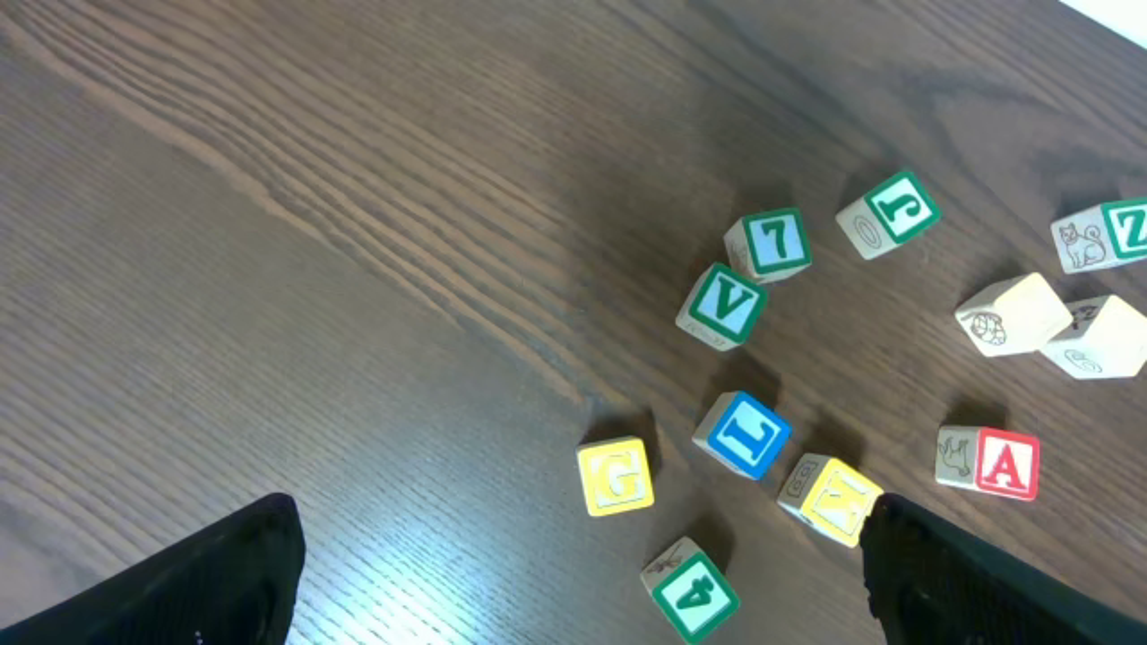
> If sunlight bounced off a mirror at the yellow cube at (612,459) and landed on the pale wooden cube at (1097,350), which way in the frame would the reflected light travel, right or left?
Right
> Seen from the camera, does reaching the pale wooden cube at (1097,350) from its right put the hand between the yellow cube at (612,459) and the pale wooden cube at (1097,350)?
No
